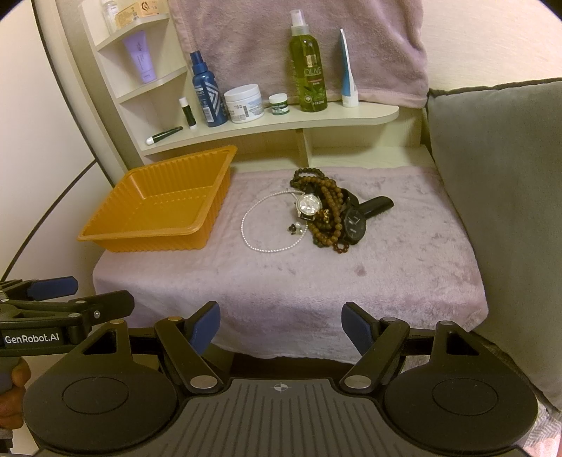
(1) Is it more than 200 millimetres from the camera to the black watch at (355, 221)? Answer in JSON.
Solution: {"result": true}
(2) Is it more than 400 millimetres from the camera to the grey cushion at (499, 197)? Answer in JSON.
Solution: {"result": false}
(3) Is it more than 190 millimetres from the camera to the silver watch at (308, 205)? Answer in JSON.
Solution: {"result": true}
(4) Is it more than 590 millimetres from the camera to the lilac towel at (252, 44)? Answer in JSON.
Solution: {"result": false}
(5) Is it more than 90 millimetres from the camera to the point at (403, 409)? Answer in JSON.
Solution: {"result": false}
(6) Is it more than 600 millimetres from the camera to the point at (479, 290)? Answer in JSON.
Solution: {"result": false}
